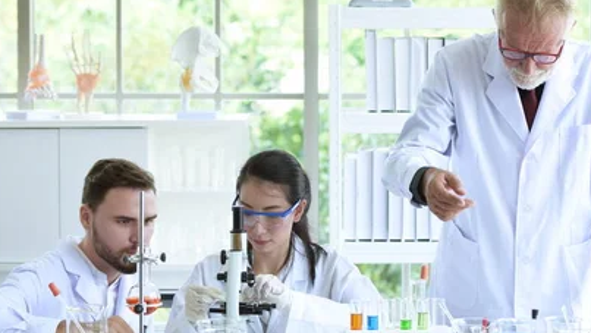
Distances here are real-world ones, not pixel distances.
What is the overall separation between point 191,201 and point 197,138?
252mm

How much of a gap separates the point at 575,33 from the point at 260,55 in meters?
1.33

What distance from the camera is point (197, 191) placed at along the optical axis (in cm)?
511

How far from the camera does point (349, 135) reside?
6.24m

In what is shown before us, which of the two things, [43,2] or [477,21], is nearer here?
[477,21]

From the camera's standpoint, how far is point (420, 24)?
4606 millimetres

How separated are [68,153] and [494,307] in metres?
2.20

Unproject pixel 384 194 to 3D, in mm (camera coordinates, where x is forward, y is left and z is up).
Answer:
(4569, -307, -96)

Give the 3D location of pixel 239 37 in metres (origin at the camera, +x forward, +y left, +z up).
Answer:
(5.71, 0.24, 0.56)

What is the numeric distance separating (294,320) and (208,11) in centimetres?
265

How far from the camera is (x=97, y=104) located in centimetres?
557

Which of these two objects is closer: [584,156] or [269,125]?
[584,156]

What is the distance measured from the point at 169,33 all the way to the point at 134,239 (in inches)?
88.4

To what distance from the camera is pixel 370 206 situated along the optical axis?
15.0ft

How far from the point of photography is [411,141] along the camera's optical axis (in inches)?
131

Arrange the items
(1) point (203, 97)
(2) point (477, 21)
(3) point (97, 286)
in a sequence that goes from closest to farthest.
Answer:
(3) point (97, 286) → (2) point (477, 21) → (1) point (203, 97)

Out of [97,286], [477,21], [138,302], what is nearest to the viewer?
[138,302]

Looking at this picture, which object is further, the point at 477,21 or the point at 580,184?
the point at 477,21

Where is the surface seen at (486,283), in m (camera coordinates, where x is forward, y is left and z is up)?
(3.34, -0.48, -0.29)

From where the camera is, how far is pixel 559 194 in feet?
10.9

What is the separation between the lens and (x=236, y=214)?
2868 millimetres

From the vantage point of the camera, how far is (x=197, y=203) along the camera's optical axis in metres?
5.25

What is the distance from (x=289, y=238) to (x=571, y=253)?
2.34 ft
